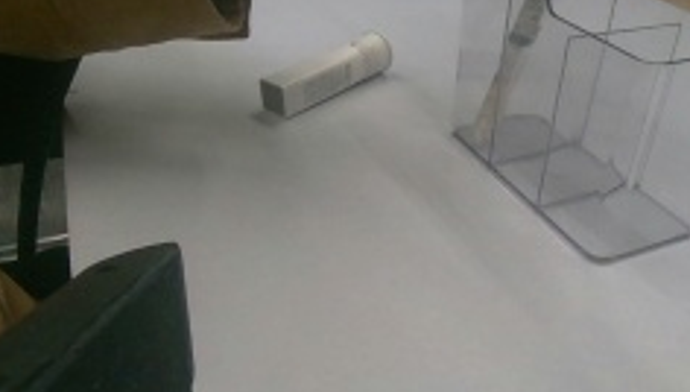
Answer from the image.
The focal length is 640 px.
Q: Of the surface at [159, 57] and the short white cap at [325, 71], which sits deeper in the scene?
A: the surface at [159, 57]
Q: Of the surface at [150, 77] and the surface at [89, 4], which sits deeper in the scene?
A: the surface at [150, 77]
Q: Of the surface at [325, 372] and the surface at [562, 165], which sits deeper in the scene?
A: the surface at [562, 165]
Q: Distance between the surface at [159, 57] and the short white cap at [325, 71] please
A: 12.4 centimetres
